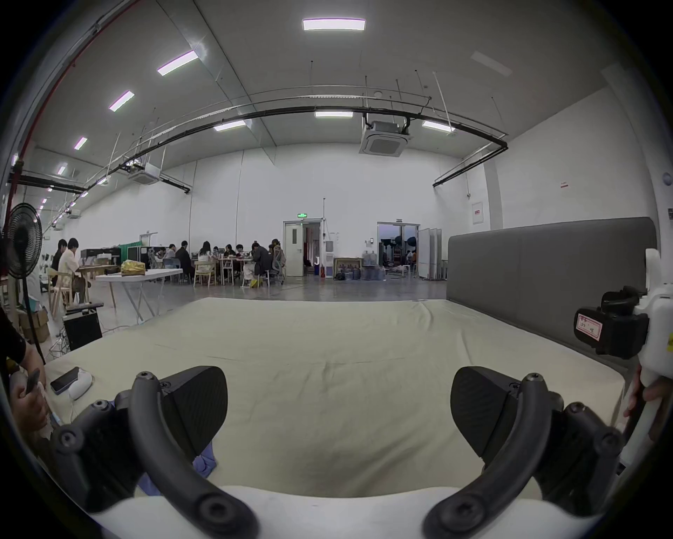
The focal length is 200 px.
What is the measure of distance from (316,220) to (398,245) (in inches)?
128.20

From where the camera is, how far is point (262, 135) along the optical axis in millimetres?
5322

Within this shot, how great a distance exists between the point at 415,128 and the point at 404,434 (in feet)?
25.474

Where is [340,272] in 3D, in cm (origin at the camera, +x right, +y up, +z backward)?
(13.7, -9.2, -666.4)

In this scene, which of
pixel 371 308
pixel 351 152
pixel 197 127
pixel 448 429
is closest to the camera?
pixel 448 429

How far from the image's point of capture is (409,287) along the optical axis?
5.298 metres

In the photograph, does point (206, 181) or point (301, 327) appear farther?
point (206, 181)

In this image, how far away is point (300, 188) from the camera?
6986 mm

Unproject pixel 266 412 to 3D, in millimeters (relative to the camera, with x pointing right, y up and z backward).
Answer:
(-158, -319, -355)

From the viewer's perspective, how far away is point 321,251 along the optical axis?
277.65 inches

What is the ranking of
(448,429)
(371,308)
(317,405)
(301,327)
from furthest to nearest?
1. (371,308)
2. (301,327)
3. (317,405)
4. (448,429)

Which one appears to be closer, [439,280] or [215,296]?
[215,296]

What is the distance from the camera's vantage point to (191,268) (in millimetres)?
4689

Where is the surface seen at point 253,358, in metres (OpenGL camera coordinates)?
(-0.281, -0.300, -0.598)

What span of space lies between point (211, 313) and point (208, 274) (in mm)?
4399

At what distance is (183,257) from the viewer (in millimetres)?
4519

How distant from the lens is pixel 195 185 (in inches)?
264.85

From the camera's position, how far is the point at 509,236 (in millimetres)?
781

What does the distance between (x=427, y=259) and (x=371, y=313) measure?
6.155m

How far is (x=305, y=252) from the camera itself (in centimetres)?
750.5

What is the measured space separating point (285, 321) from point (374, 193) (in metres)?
7.051

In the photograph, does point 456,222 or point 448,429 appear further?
point 456,222

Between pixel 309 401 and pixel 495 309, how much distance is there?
42.52 inches
